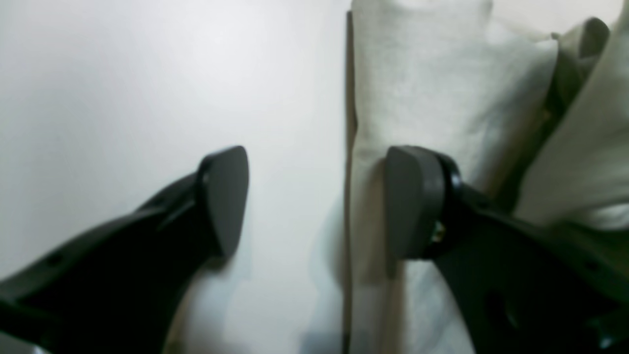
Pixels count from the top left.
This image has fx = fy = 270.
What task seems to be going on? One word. Folding
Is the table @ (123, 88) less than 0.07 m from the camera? no
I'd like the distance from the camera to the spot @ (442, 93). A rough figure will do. I'd say 0.13 m.
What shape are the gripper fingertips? Rounded at the corners
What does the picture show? Two black gripper fingers are at the edge of a greyish-green piece of fabric lying on a pale, smooth surface.
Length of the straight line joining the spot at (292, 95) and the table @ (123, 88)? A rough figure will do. Just about 0.07 m.
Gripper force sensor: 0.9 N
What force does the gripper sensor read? 0.9 N
